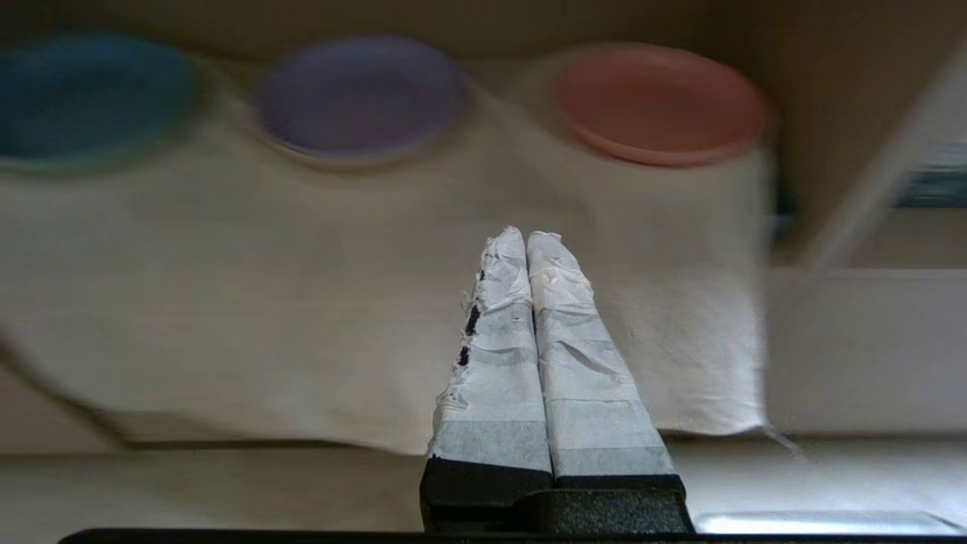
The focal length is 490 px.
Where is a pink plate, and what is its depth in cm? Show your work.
Pixel: (659, 106)
Opposite edges: (555, 92), (764, 120)
Size in the image = √((764 - 555)² + (120 - 92)²) = 211 px
Physical size ≈ 19.8 cm
Depth = focal length · physical size / size in the image = 490 · 19.8 / 211 = 46.0 cm
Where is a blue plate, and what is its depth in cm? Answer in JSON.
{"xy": [99, 89], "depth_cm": 49.3}
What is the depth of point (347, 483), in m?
0.707
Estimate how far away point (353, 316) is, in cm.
40.5
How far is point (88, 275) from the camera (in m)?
0.390
